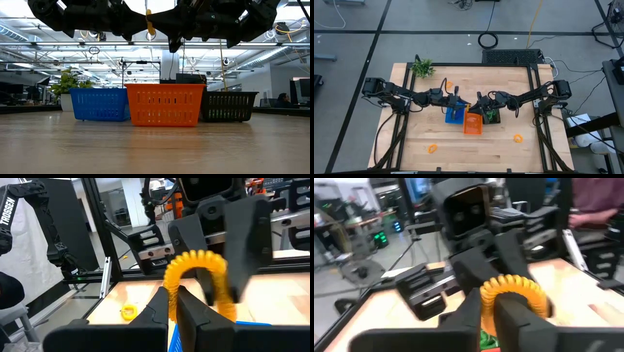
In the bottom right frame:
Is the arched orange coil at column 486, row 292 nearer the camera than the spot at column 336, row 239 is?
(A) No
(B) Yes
B
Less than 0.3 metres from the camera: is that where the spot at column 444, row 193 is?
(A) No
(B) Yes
B
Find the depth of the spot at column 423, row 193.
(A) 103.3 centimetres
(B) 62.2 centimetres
A
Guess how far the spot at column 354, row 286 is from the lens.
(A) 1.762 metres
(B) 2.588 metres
B
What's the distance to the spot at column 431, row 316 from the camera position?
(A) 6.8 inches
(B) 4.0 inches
A
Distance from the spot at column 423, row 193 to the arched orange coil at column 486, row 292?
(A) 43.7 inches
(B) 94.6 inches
A
